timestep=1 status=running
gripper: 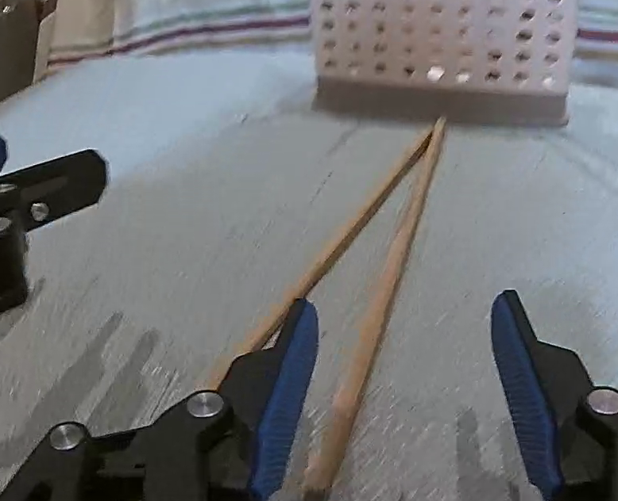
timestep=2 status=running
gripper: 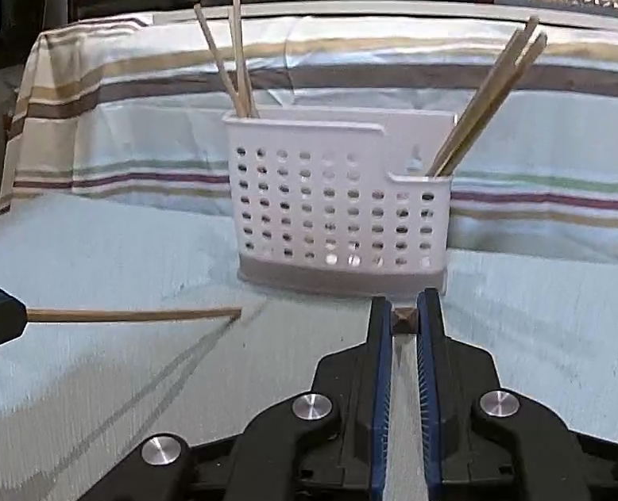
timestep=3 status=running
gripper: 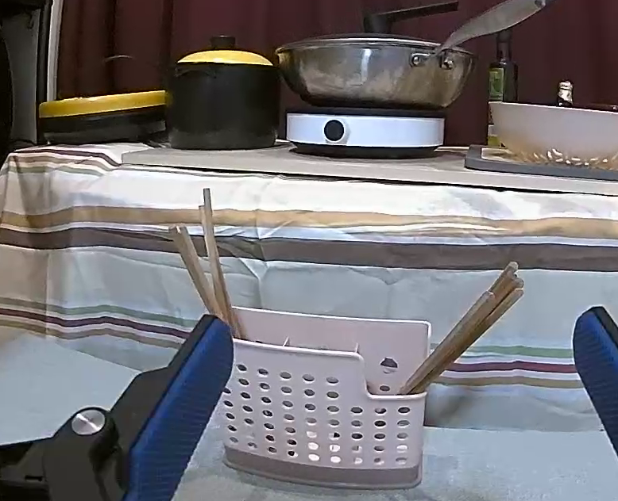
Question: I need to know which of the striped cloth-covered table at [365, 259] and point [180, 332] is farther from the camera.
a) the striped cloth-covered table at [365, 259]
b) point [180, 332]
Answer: b

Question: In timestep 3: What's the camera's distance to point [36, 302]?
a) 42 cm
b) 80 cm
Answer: b

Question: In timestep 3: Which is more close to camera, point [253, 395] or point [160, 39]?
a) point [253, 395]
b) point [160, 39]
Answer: a

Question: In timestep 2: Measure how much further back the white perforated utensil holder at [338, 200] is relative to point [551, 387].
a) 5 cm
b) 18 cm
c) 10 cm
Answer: c

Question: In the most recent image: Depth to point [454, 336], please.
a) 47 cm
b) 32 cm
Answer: b

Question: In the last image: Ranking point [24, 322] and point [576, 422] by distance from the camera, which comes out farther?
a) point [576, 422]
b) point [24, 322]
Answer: b

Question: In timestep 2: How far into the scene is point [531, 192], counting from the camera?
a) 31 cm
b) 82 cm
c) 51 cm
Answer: c

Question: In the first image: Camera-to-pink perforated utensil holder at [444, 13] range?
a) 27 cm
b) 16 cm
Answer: a

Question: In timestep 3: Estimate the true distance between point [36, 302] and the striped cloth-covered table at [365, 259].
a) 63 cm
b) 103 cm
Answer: a

